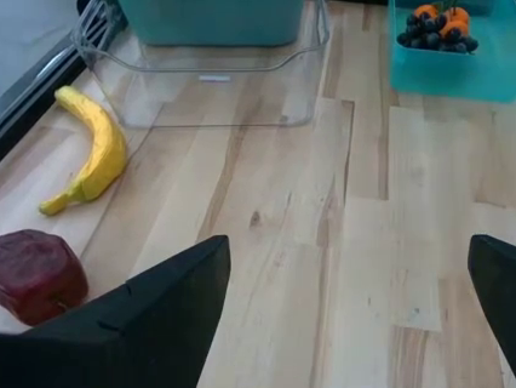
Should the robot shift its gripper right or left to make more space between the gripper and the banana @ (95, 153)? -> right
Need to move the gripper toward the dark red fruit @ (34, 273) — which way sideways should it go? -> left
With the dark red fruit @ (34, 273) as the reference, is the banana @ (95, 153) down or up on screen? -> up
